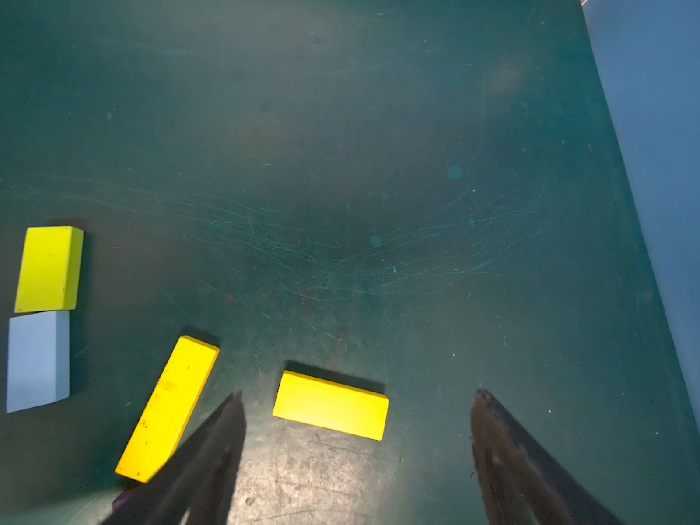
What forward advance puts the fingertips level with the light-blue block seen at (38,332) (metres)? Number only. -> 0.104
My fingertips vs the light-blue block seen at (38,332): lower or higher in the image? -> lower
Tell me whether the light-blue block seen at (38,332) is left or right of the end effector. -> left
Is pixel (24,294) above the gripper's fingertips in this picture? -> yes
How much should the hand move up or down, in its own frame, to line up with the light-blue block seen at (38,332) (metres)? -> down by 0.059
